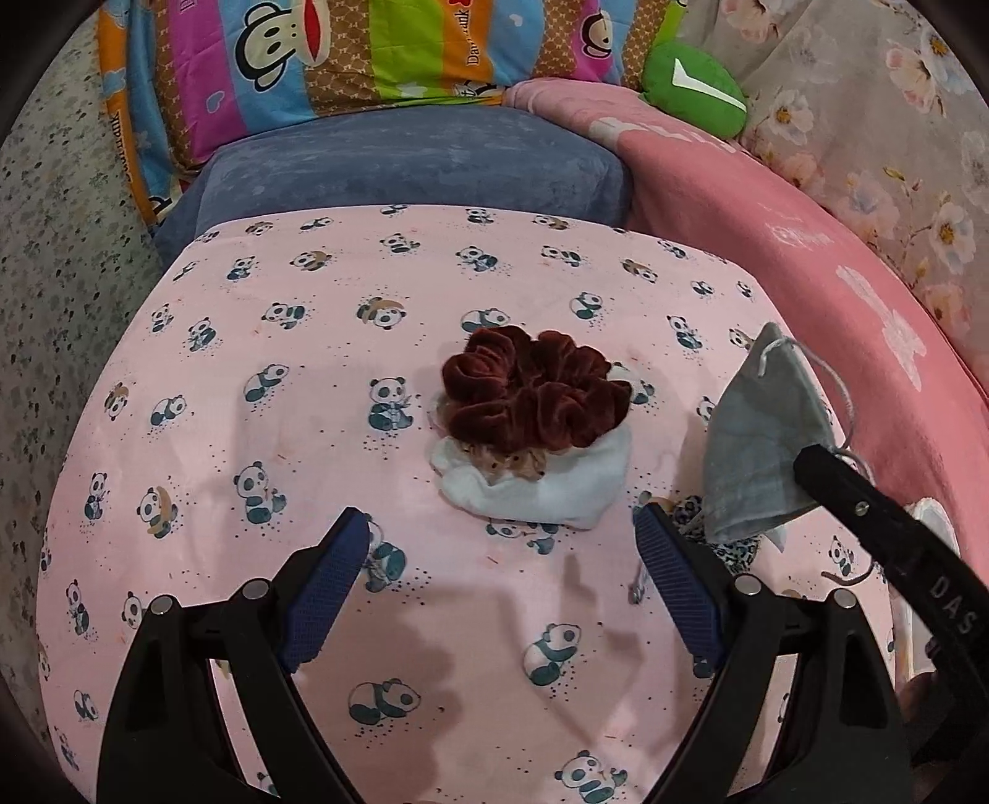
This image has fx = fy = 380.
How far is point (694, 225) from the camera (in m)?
0.489
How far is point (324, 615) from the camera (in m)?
0.078
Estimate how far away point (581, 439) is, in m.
0.155
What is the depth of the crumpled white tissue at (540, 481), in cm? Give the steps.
Physical span ≈ 9.0 cm
Edges: (439, 491), (626, 474)
Apparent span = √((626 - 439)² + (491 - 474)²) = 188 px
Distance from the camera = focal length × physical span / apparent span = 380 × 9.0 / 188 = 18.2 cm
